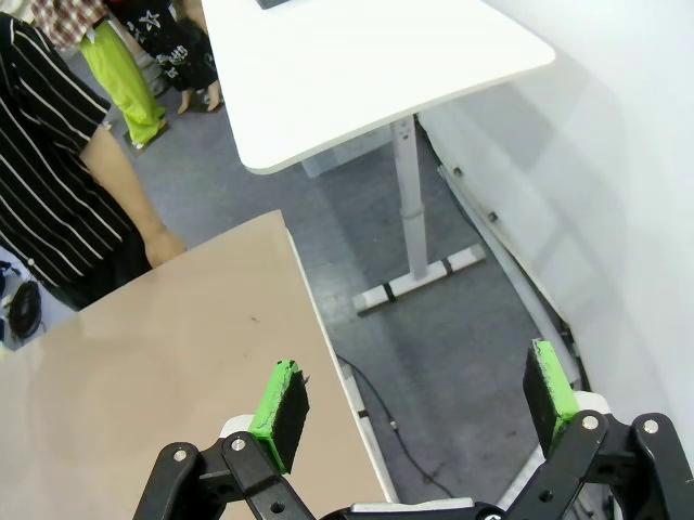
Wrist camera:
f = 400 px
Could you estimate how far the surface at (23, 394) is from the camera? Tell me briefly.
482 mm, roughly.
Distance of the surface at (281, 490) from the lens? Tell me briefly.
It's roughly 75 mm from the lens.
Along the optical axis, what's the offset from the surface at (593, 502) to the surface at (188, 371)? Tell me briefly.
My estimate is -366 mm.
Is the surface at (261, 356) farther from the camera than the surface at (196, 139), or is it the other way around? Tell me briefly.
The surface at (196, 139) is more distant.
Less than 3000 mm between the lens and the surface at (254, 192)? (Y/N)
Y.
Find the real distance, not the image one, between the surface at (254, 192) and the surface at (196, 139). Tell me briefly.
Just about 611 mm.
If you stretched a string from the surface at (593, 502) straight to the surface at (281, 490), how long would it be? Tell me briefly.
1209 mm
